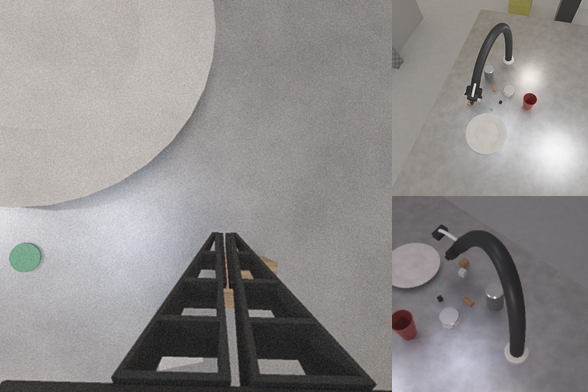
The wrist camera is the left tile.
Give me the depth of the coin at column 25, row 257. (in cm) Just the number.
18.7

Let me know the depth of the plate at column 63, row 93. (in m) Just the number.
0.195

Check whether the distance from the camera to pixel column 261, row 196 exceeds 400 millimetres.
Nope

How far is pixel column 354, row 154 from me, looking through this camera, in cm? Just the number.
21.9

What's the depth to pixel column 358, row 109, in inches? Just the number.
8.7

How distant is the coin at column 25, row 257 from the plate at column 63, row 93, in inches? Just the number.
4.8

